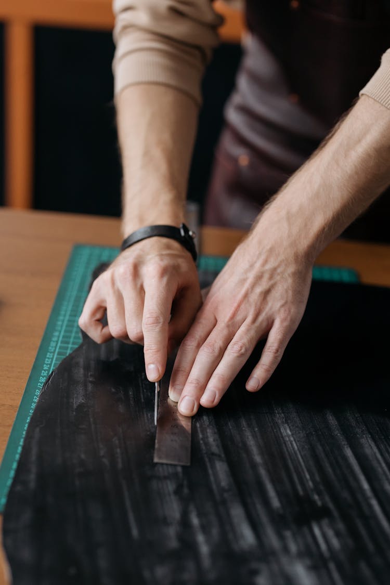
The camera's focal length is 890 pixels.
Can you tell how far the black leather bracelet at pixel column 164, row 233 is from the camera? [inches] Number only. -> 34.9
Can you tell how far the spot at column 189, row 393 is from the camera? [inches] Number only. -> 31.5
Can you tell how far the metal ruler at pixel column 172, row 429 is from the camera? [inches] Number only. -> 30.6
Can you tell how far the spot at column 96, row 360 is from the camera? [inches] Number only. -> 33.5
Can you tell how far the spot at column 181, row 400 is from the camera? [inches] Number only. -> 31.4
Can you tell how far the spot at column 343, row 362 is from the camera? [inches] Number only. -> 34.6
